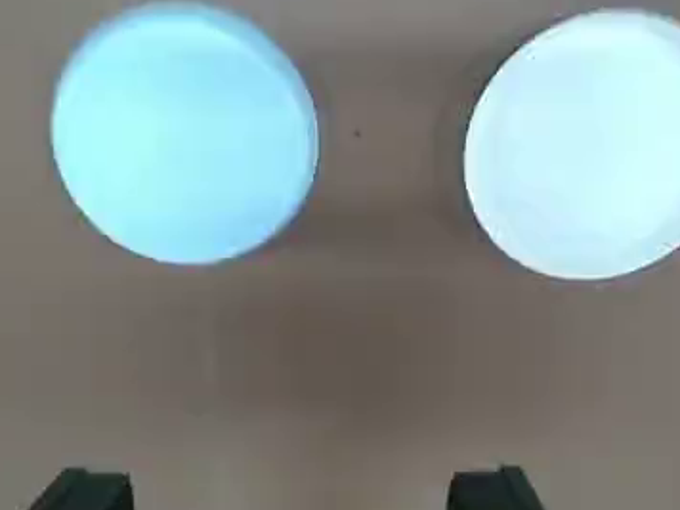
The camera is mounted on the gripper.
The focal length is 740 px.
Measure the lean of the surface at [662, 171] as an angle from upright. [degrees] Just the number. 85
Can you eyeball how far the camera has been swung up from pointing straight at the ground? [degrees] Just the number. 23
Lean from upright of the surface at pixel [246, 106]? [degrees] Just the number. 66
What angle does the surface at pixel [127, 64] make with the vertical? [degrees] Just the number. 88
